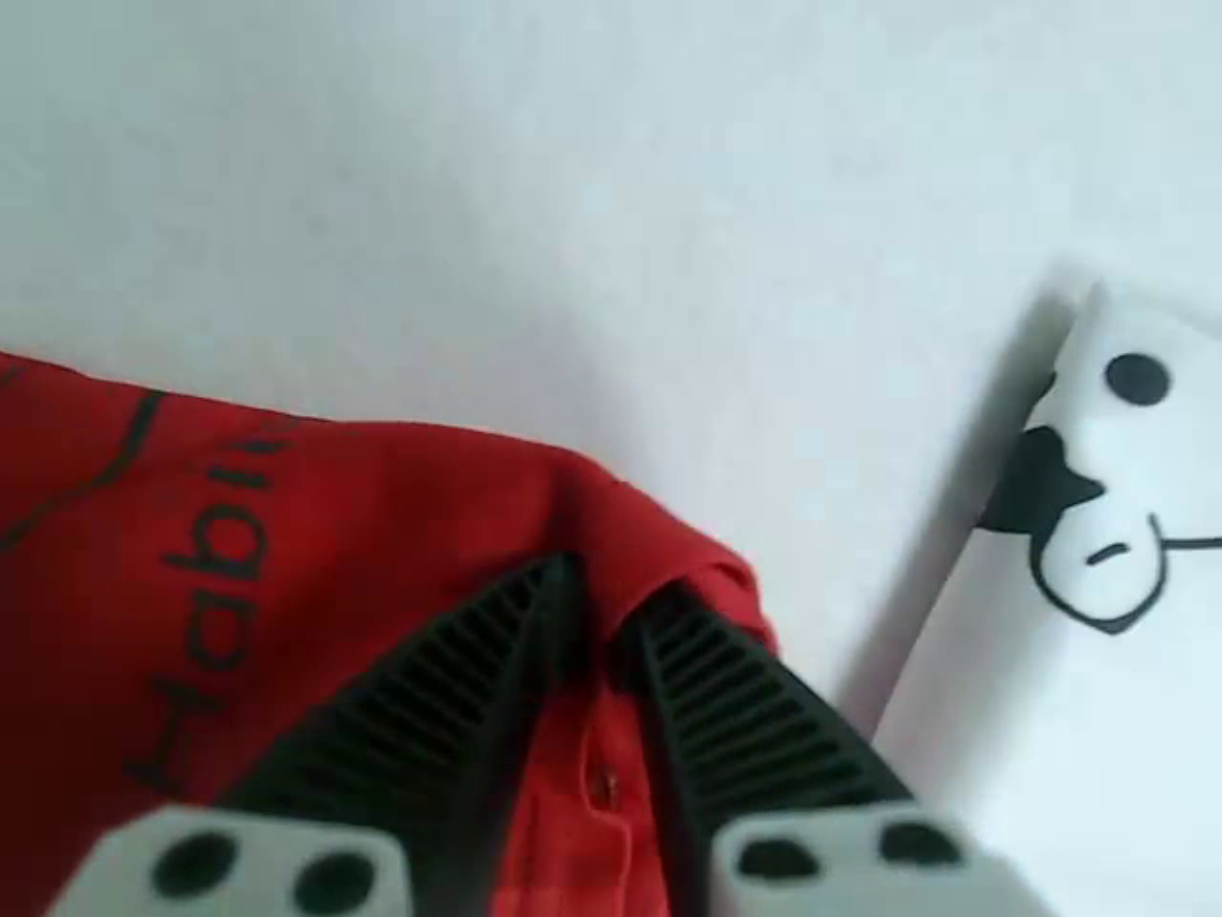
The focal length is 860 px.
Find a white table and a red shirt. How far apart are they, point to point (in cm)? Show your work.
White table: pixel (575, 191), depth ≈ 16.5 cm
Red shirt: pixel (289, 545), depth ≈ 14.6 cm
Gap across the image ≈ 8.1 cm
Depth gap = 16.5 - 14.6 = 1.9 cm
Distance = sqrt(gap across the image^2 + depth gap^2) = sqrt(8.1^2 + 1.9^2) = 8.3 cm
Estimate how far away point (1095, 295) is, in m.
0.164
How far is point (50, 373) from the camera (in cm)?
15.7
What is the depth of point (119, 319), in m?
0.164
